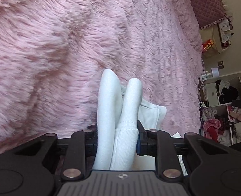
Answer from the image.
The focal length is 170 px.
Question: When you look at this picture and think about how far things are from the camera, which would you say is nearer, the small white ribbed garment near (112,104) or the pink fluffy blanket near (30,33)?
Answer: The pink fluffy blanket

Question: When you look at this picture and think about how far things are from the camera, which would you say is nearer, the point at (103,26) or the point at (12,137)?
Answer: The point at (12,137)

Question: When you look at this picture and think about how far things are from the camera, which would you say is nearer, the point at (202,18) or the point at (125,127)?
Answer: The point at (125,127)

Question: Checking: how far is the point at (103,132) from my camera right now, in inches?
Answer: ~4.3 inches

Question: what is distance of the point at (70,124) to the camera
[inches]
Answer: ~4.7 inches

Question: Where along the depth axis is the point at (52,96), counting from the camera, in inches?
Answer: ~4.3 inches

